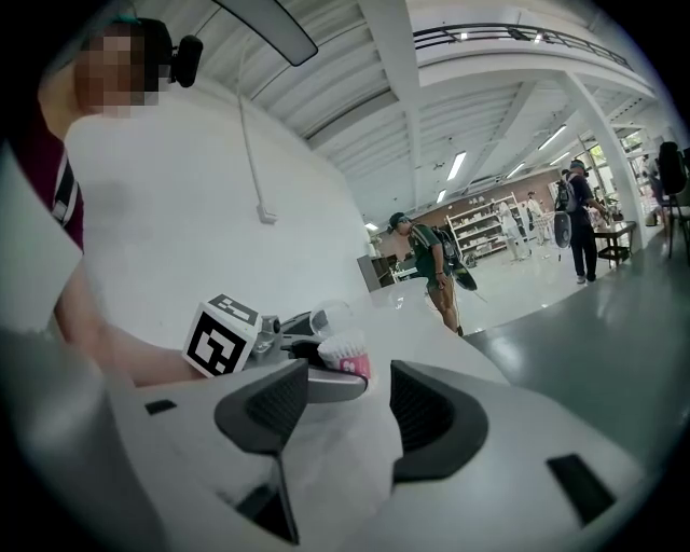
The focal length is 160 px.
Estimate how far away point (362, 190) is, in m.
3.258
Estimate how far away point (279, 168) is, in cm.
93.8
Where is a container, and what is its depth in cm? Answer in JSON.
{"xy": [347, 354], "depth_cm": 16.6}
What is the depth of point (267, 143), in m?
0.883
